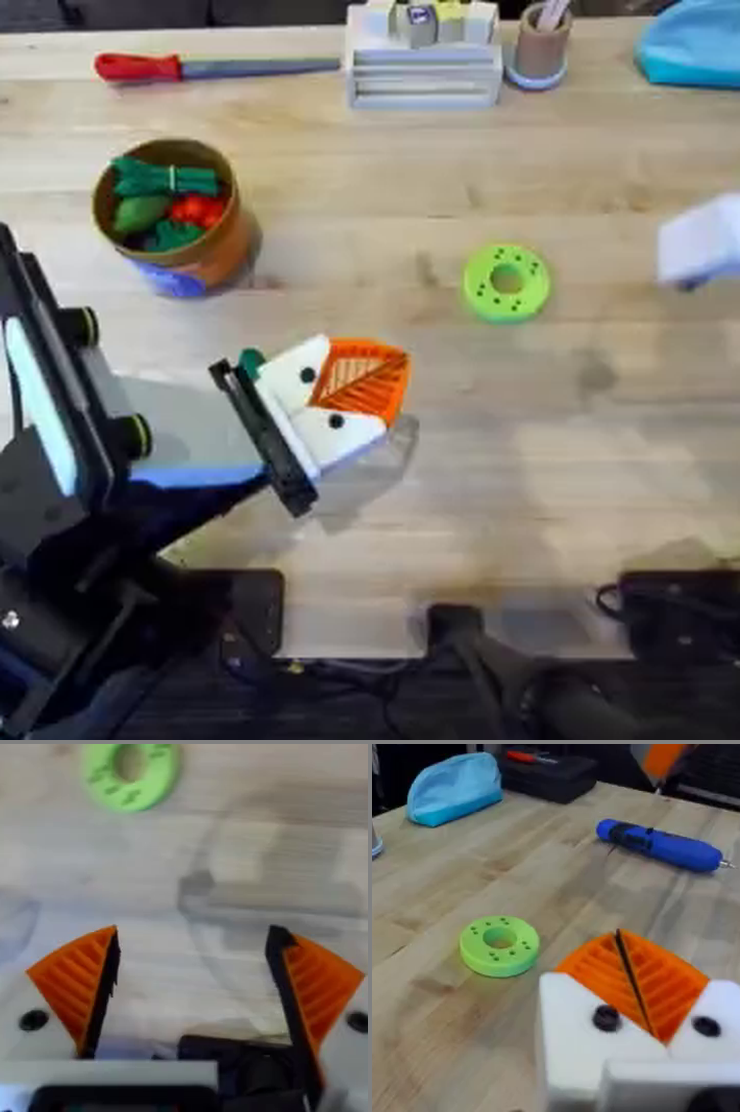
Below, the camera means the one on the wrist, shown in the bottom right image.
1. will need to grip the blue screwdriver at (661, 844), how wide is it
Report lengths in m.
About 0.045 m.
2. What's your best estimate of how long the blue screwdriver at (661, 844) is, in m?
About 0.230 m.
